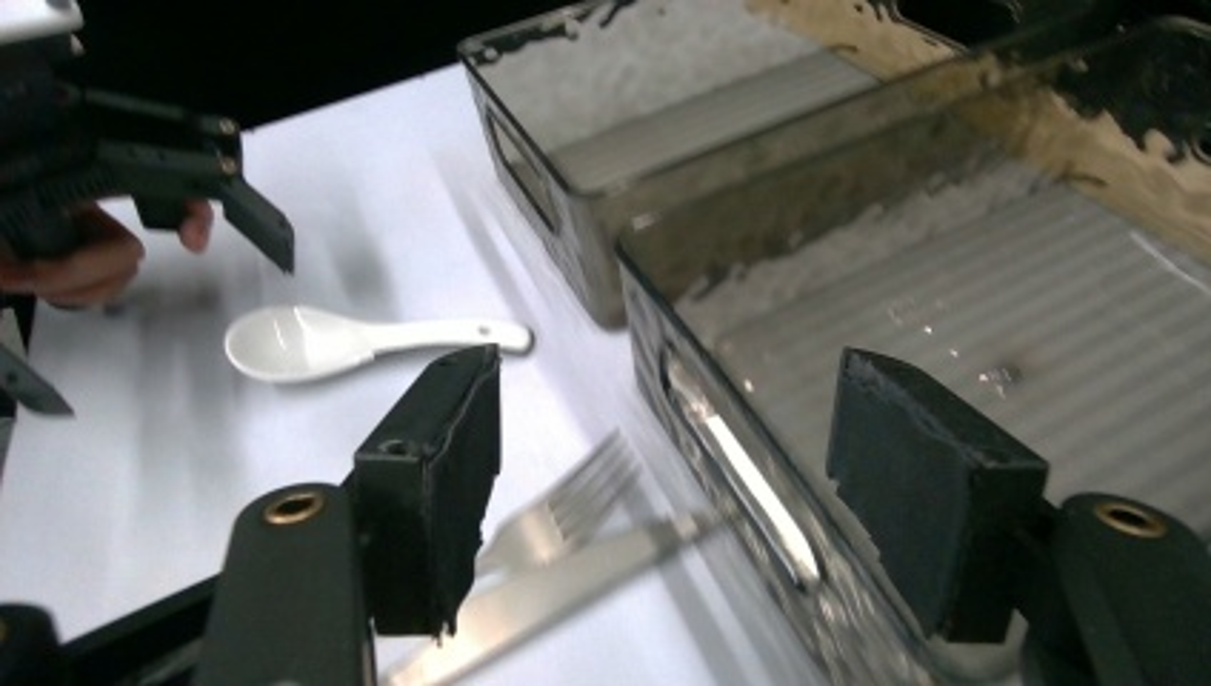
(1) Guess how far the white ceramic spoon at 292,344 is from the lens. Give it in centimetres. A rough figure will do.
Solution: 29 cm
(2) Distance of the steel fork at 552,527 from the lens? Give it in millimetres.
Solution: 222 mm
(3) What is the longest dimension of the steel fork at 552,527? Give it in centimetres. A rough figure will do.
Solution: 6 cm
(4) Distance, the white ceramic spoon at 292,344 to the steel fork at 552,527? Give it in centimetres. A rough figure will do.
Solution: 16 cm
